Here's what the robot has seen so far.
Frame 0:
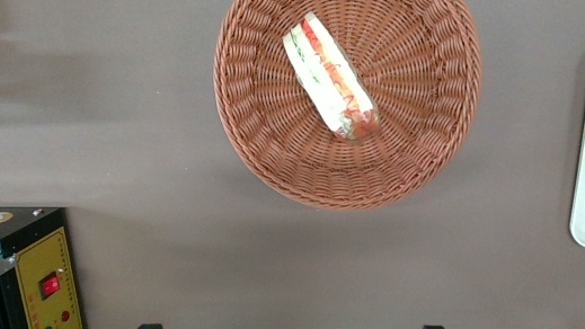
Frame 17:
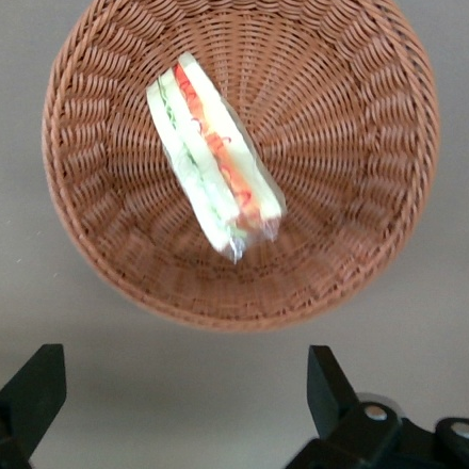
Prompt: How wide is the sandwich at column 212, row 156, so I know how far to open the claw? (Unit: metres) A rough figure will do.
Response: 0.05 m

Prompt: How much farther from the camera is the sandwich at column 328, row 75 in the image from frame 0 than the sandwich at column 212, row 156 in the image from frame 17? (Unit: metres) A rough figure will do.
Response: 0.17 m

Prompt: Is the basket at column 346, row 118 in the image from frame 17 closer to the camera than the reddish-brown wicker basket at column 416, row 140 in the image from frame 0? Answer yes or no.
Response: yes

